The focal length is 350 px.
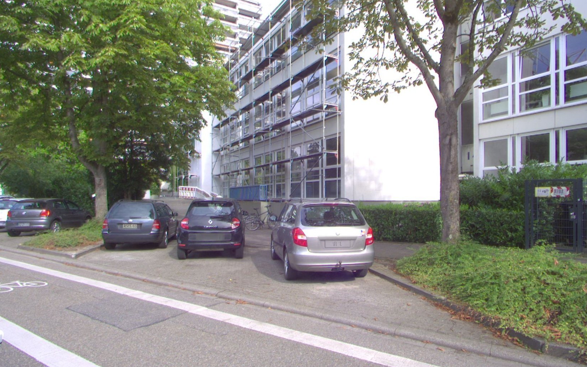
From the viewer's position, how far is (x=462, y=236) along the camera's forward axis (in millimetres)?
6427

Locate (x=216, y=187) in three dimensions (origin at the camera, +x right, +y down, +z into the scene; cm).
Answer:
(-674, 40, 3127)

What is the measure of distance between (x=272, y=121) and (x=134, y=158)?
27.3 feet

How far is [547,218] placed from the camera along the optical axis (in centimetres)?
1025

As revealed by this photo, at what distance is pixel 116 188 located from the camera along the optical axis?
70.1 ft

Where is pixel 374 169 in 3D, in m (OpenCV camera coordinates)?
(3.75, -0.62, 15.99)

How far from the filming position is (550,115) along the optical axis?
14.2 meters

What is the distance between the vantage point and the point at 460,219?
21.8 ft

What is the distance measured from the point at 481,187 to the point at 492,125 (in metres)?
6.83

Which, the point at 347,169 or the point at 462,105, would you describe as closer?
the point at 462,105

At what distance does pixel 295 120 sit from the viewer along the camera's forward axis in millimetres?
18721

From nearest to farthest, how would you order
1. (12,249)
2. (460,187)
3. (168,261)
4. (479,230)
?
1. (460,187)
2. (168,261)
3. (479,230)
4. (12,249)

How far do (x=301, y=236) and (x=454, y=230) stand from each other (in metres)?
3.00

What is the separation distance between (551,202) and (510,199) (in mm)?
1786

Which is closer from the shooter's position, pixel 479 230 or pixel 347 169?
pixel 479 230

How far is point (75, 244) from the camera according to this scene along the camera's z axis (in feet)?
35.5

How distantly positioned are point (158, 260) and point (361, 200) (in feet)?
30.8

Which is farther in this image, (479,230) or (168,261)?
(479,230)

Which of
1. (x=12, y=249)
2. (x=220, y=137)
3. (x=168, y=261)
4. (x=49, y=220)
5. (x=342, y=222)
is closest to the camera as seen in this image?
(x=342, y=222)

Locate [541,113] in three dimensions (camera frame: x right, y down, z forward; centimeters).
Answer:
(1060, -288, 1448)

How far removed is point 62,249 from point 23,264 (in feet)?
5.41

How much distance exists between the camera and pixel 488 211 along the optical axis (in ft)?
33.6

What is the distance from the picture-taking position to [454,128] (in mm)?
6621
